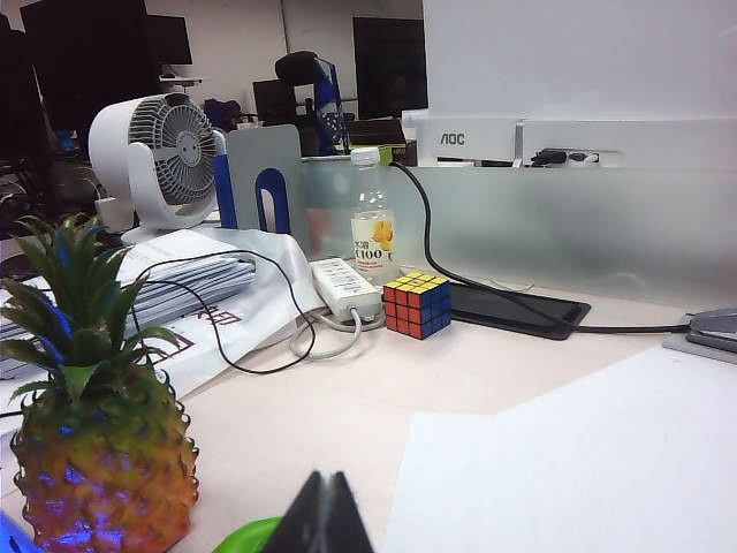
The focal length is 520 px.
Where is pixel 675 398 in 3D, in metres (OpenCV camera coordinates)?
(0.263, 0.108, 0.462)

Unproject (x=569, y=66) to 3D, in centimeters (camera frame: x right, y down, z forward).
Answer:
(28.7, -30.8, 77.7)

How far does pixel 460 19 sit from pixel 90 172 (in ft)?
3.238

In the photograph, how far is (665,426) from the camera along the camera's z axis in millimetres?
425

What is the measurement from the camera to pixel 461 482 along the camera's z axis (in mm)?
386

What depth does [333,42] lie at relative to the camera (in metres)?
4.844

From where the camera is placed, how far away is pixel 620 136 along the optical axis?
0.745m

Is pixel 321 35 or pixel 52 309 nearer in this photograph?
pixel 52 309

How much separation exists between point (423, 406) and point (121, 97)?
1267mm

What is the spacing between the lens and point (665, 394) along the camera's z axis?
0.467 meters

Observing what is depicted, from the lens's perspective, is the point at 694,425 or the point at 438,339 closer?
the point at 694,425

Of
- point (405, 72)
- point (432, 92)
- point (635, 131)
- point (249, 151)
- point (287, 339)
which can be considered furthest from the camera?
point (405, 72)

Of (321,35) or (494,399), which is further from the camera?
(321,35)

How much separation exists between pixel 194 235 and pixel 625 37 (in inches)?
26.94

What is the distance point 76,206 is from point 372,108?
11.752ft

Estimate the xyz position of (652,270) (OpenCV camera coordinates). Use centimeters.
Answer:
(34.0, -0.6, 64.5)

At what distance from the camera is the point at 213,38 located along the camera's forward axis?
406.8 centimetres

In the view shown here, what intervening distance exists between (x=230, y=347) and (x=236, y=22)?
4305 mm

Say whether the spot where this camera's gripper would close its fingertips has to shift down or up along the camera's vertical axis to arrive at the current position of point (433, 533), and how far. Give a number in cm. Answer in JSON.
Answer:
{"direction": "down", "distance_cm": 13.2}

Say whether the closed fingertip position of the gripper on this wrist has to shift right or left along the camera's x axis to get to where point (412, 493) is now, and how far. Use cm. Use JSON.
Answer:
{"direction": "right", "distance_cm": 3.6}

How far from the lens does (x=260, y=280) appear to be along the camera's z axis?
710 mm

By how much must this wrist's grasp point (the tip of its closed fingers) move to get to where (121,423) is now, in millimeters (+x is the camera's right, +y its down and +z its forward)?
(-137, 48, 207)

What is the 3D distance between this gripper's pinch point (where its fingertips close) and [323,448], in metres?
0.358

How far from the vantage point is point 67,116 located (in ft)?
4.762

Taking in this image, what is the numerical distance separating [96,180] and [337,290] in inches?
38.71

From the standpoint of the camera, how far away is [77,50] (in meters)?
1.366

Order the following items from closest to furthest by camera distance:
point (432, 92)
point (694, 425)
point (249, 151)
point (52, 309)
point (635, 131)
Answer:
point (52, 309) → point (694, 425) → point (635, 131) → point (249, 151) → point (432, 92)
